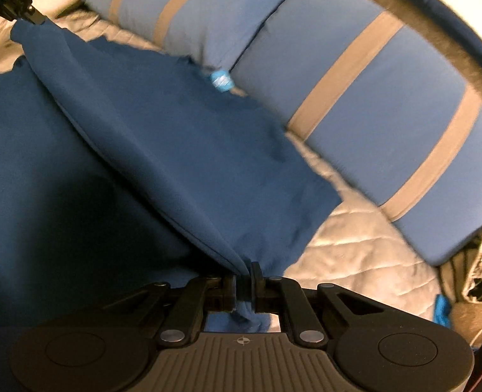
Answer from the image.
Q1. What depth does the camera see the striped pillows at x=372, y=109 at?
A1. 319 millimetres.

Q2. For the log: distance between the spot at x=156, y=120 and the bedcover at x=356, y=249?
A2. 280 millimetres.

Q3. How far back from the lens is the bedcover at x=356, y=249?
A3. 270 millimetres.

Q4. closer one? the spot at x=306, y=59 / the spot at x=156, y=120
A4. The spot at x=156, y=120.

Q5. What's the camera's distance to the spot at x=413, y=66?
A5. 271 millimetres.

